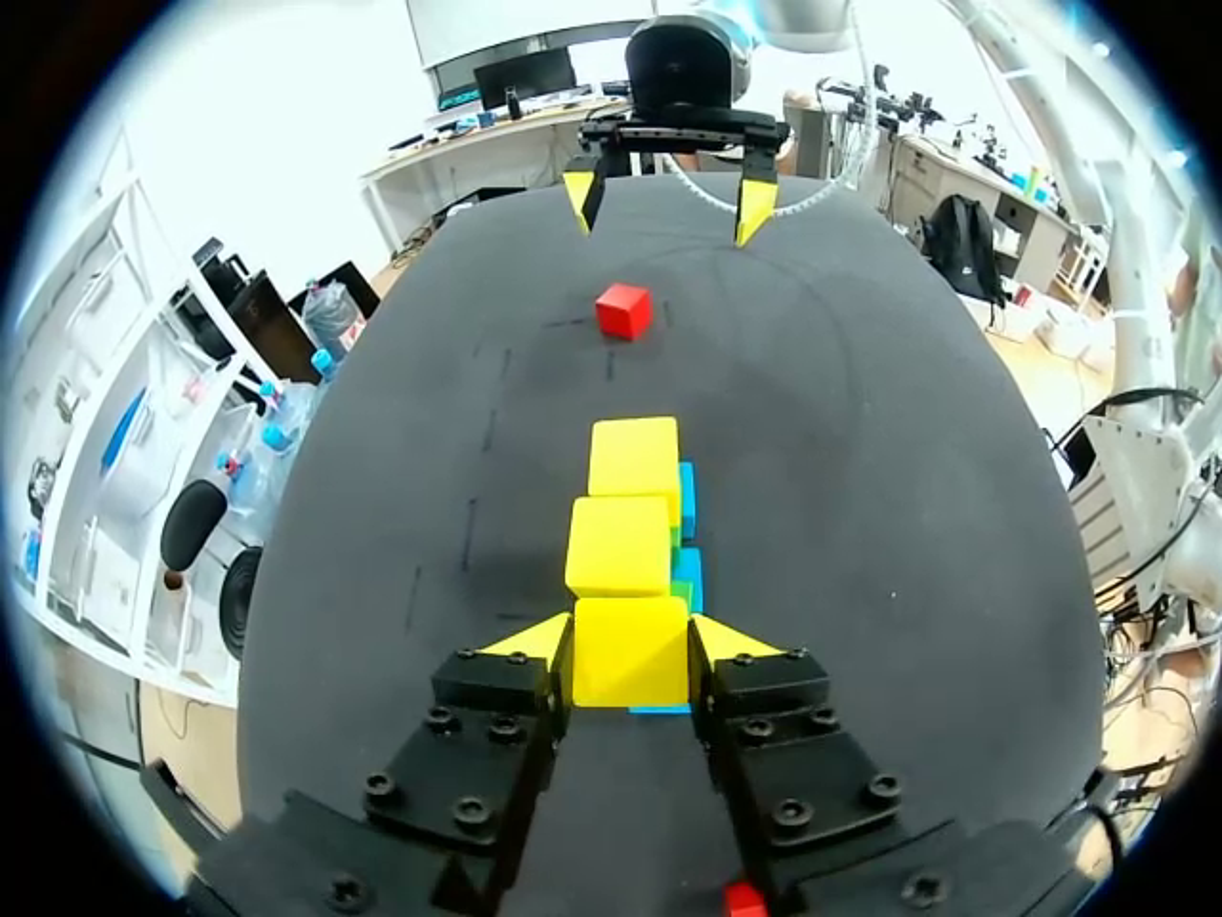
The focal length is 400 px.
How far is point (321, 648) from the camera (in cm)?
18.9
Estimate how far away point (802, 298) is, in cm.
31.2
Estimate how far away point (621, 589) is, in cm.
11.2
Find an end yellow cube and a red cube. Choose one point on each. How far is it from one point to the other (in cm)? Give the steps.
End yellow cube: pixel (634, 453), depth ≈ 13.6 cm
Red cube: pixel (625, 310), depth ≈ 27.6 cm
Offset in the image plane ≈ 10.9 cm
Depth offset = 27.6 - 13.6 = 14.0 cm
Total distance = sqrt(offset in the image plane^2 + depth offset^2) = sqrt(10.9^2 + 14.0^2) = 17.7 cm
